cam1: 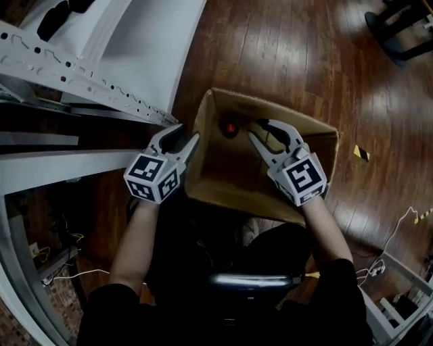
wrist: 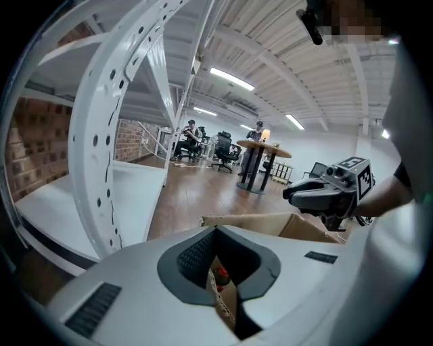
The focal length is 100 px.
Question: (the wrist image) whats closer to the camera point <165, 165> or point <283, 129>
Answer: point <165, 165>

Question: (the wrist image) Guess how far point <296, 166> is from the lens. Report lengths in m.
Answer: 3.85

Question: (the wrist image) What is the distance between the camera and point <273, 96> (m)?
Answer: 2.76

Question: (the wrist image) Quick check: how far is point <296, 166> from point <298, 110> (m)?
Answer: 2.34

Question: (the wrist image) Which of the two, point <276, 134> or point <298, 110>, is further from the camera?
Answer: point <276, 134>

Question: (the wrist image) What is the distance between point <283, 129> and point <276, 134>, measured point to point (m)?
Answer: 0.45

